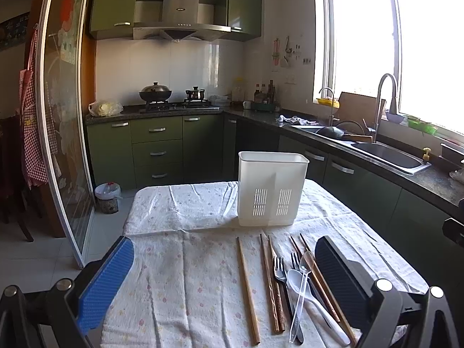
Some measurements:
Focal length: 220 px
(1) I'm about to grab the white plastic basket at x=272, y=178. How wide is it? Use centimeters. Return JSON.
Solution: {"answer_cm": 14.0}
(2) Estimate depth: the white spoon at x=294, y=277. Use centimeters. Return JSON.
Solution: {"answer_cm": 33.8}
